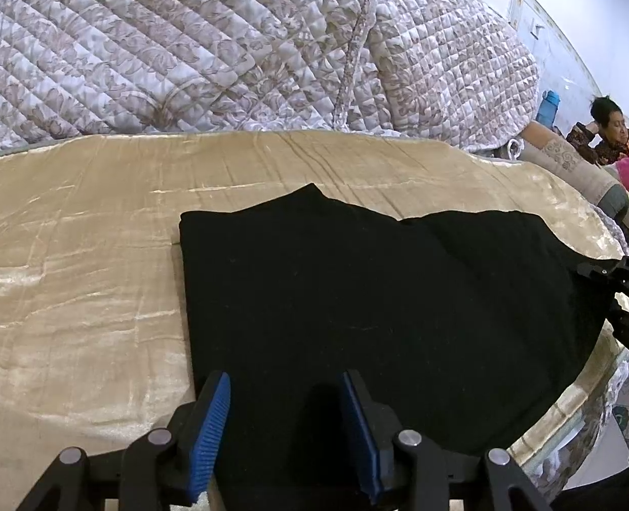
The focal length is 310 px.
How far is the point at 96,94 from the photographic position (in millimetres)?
317

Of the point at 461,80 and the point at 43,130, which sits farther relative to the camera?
the point at 461,80

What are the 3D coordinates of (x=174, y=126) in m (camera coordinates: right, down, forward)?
(-0.201, -0.199, 0.403)

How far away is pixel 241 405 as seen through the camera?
0.115m

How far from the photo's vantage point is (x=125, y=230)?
19.2 cm

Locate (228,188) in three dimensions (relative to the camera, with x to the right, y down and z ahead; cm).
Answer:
(-7.6, -6.1, 26.6)

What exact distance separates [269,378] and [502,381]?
138 mm

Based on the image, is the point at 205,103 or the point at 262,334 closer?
the point at 262,334

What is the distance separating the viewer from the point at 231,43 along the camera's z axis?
0.356 meters

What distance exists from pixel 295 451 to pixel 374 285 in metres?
0.108

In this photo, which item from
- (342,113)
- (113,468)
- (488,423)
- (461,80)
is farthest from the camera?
(461,80)

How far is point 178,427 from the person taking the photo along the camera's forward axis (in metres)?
0.074

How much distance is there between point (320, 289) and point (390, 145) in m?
0.362

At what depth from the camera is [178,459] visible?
62mm

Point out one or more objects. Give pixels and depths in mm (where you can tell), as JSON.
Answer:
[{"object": "person", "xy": [612, 130]}, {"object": "heaped quilted blanket", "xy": [185, 49], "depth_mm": 343}, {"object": "golden bed cover", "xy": [33, 277], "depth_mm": 138}]

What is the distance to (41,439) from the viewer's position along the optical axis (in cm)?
7.4

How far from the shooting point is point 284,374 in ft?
0.427

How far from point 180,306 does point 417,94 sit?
0.576 metres
